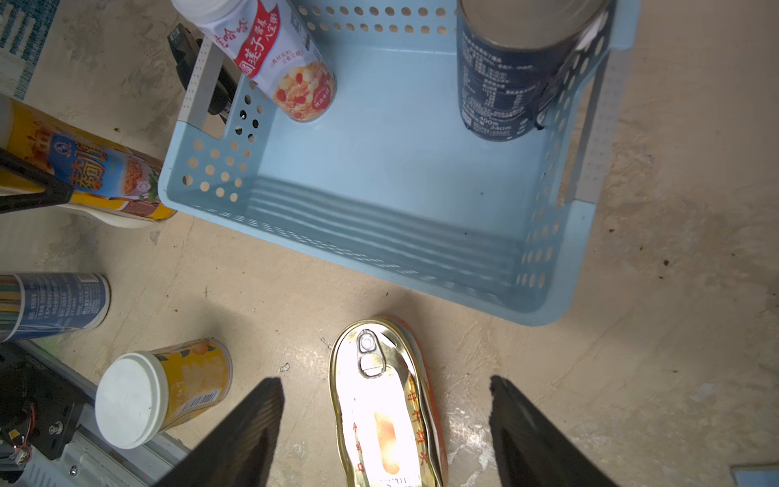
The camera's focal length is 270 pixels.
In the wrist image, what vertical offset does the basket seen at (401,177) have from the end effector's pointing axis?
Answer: 2.3 centimetres up
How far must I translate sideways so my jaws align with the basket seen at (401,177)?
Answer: 1.3 centimetres to the right
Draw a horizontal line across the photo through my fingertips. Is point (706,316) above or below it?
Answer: above
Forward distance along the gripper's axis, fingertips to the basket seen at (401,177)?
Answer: 19.2 centimetres
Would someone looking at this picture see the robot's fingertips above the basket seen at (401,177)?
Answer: no
